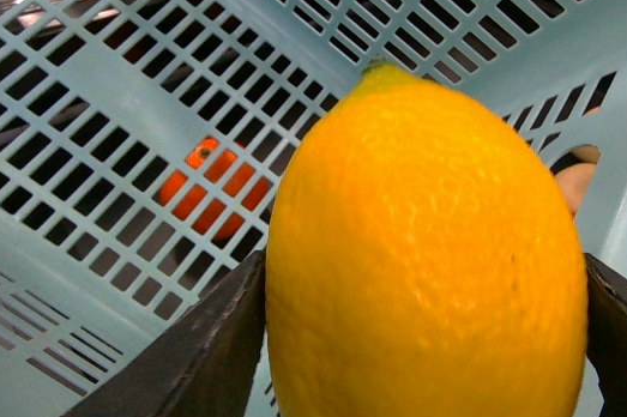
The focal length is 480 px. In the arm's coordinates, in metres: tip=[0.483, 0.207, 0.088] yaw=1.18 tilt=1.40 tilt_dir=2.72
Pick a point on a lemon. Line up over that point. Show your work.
Lemon: pixel (428, 279)
Going straight down, the gripper lands at: (414, 269)
Gap right in the image ~ -0.004 m
Gap up in the image ~ -0.019 m
Image right, in the arm's axes = (cos(yaw), sin(yaw)) = (cos(1.18), sin(1.18)) = (0.381, 0.925)
Image up, in the arm's axes = (-sin(yaw), cos(yaw)) = (-0.925, 0.381)
Move = gap right * image right + gap up * image up = -0.004 * (0.381, 0.925) + (-0.019) * (-0.925, 0.381) = (0.016, -0.011) m
Goal = tip + move = (0.483, 0.207) + (0.016, -0.011) = (0.499, 0.196) m
Distance to move = sqrt(0.016**2 + (-0.011)**2) = 0.019 m
Lined up already (within 0.02 m)? 0.019 < 0.02, so yes
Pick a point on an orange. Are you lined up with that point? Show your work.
Orange: pixel (210, 144)
Going straight down, the gripper lands at: (414, 269)
Gap right in the image ~ -0.095 m
Gap up in the image ~ 0.177 m
Image right, in the arm's axes = (cos(yaw), sin(yaw)) = (cos(1.18), sin(1.18)) = (0.381, 0.925)
Image up, in the arm's axes = (-sin(yaw), cos(yaw)) = (-0.925, 0.381)
Move = gap right * image right + gap up * image up = -0.095 * (0.381, 0.925) + 0.177 * (-0.925, 0.381) = (-0.200, -0.020) m
Goal = tip + move = (0.483, 0.207) + (-0.200, -0.020) = (0.283, 0.187) m
Distance to move = sqrt((-0.200)**2 + (-0.020)**2) = 0.201 m
Lined up (within 0.02 m)? 0.201 >= 0.02, so no
